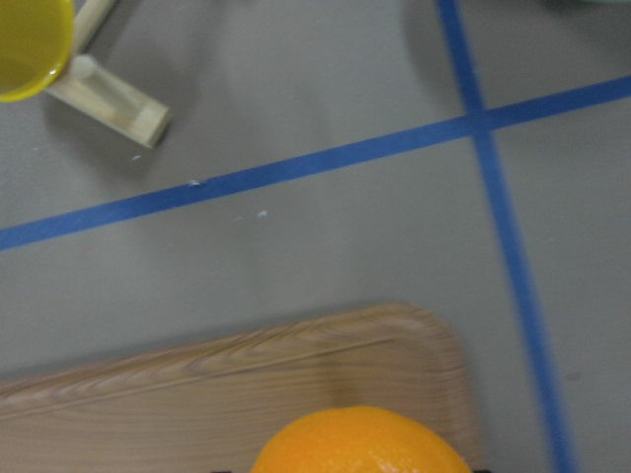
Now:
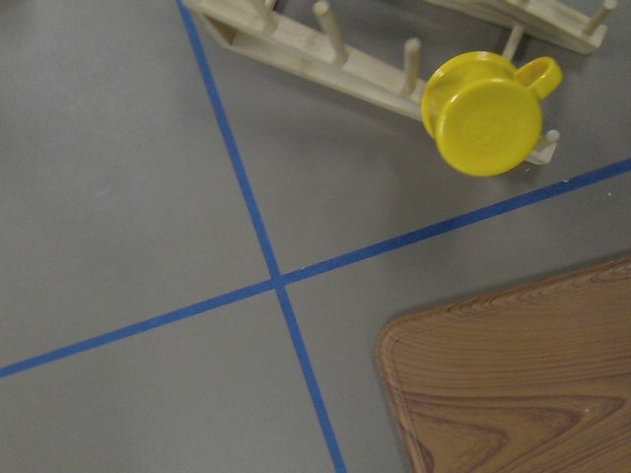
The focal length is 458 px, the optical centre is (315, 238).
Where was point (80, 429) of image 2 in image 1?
out of view
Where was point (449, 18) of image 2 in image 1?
out of view
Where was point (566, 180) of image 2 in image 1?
[197, 182]
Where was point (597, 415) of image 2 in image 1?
out of view
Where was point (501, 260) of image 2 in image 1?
[63, 316]
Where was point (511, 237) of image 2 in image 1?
[87, 275]
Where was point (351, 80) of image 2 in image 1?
out of view
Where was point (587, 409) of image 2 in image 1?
out of view
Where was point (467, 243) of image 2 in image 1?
[13, 278]
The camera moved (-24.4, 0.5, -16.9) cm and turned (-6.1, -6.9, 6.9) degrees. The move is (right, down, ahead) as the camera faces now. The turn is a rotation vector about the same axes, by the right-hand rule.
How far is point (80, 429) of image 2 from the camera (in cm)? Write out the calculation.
Match in image 1: out of view, so can't triangulate
Depth by eye ≈ 46.4 cm
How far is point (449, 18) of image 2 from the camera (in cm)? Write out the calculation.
Match in image 1: out of view, so can't triangulate
Depth by eye ≈ 39.9 cm
